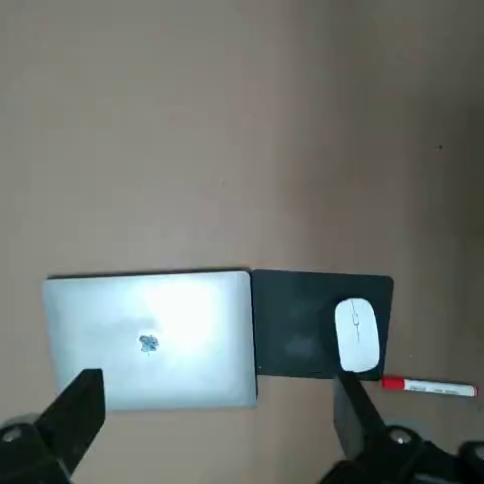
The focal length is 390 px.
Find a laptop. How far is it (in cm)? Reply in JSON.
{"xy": [167, 337], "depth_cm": 57.5}
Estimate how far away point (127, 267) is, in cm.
57.0
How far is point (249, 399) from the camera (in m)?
0.589
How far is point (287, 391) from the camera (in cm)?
59.5
